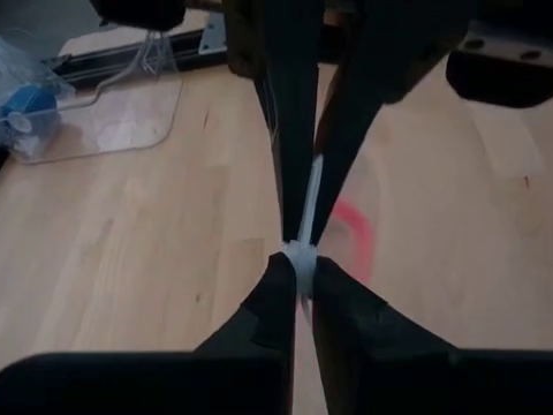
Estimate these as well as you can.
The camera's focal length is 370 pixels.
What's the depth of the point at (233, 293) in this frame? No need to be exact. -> 33 centimetres
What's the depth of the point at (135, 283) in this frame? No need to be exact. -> 36 centimetres
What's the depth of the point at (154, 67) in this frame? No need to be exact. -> 54 centimetres
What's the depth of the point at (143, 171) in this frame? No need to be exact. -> 44 centimetres
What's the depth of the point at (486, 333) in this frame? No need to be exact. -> 27 centimetres
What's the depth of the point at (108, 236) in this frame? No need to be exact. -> 40 centimetres
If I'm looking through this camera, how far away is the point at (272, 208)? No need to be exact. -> 37 centimetres
